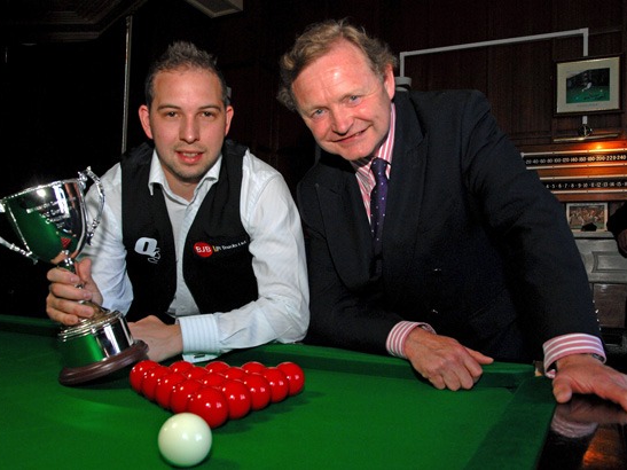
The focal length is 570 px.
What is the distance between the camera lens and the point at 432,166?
1614 millimetres

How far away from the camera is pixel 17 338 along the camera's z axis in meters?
1.71

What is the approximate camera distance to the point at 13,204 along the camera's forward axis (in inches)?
49.5

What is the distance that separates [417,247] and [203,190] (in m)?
0.77

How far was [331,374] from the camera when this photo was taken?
51.0 inches

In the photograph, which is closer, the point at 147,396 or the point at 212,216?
the point at 147,396

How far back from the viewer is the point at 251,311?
1.62 metres

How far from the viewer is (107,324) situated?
1.31 m

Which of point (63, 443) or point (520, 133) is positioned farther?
point (520, 133)

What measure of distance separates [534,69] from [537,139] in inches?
27.3

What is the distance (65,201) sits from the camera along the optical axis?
1.31 metres

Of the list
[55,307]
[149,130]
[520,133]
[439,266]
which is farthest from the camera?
[520,133]

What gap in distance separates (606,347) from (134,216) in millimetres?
1512

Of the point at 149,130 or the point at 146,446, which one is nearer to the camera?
the point at 146,446

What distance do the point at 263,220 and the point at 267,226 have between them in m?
0.03

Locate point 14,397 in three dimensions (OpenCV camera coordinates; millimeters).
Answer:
(-585, 317, 1094)

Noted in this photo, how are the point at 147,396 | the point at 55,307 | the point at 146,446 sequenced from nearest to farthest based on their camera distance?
the point at 146,446 → the point at 147,396 → the point at 55,307

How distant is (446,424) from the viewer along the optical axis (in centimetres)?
94

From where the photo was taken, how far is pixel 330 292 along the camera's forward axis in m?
1.71

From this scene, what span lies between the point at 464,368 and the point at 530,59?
525cm

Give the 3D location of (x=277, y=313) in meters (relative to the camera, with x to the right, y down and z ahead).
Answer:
(-0.10, 0.23, 1.66)

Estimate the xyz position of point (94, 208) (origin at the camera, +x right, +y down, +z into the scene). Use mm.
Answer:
(-771, -95, 1979)

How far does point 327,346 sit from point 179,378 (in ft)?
1.84
